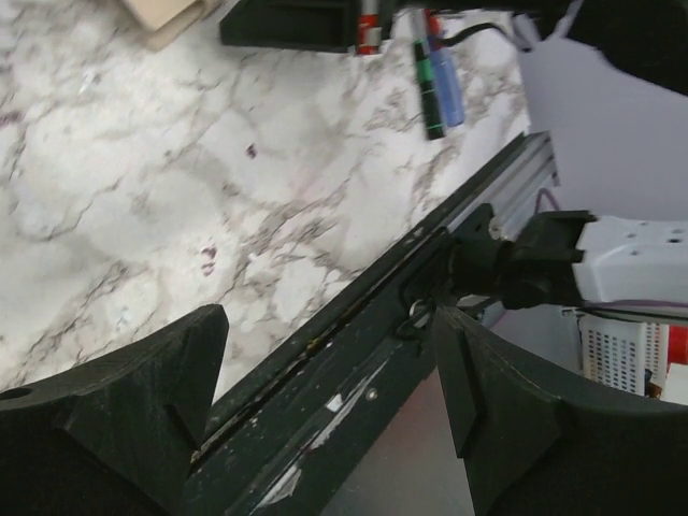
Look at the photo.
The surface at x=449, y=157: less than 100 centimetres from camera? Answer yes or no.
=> Yes
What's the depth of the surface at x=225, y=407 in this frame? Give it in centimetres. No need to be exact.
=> 31 centimetres
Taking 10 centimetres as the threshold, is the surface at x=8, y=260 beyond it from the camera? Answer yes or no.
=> Yes
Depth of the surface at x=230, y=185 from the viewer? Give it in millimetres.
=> 295 millimetres
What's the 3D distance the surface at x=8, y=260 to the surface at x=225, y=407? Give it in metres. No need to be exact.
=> 0.16 metres
